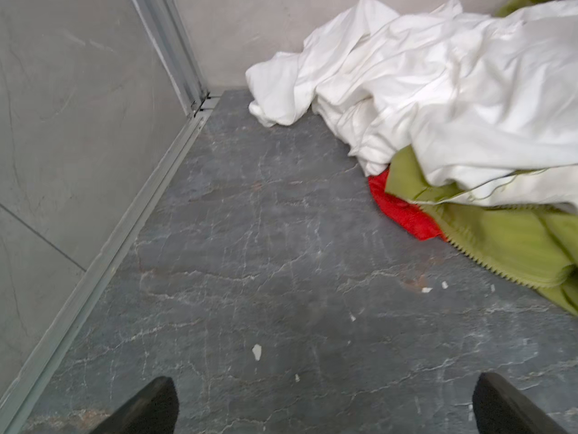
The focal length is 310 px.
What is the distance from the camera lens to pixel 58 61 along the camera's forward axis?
33.1 centimetres

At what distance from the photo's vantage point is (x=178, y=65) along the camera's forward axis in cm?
47.7

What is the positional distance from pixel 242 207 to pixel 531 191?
0.24 metres

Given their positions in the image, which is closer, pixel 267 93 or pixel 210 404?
pixel 210 404

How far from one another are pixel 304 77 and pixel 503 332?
30.5 centimetres

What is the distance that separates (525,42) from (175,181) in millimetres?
342

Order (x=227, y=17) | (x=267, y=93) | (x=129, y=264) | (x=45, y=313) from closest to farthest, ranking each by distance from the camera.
(x=129, y=264) → (x=45, y=313) → (x=267, y=93) → (x=227, y=17)

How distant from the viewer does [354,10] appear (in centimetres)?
36.9

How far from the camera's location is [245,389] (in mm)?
207

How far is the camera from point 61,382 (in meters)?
0.24

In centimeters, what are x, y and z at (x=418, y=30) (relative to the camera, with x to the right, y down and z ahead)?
(12.9, -17.1, 29.3)

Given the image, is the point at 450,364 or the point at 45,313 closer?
the point at 450,364

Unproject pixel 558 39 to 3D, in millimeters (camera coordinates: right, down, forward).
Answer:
(183, -113, 190)

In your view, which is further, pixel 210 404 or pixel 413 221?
pixel 413 221

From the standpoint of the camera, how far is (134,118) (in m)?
0.42

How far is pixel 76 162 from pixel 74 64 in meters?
0.09

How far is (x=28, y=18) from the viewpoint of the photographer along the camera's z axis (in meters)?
0.31

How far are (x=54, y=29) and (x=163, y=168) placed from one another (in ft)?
0.51

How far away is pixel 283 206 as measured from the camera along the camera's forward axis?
0.30 metres

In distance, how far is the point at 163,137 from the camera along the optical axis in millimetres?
461

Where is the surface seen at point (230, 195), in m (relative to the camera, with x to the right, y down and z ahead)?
(-0.058, -0.020, 0.326)

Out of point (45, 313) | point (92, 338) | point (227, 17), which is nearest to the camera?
point (92, 338)

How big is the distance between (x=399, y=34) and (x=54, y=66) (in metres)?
0.34
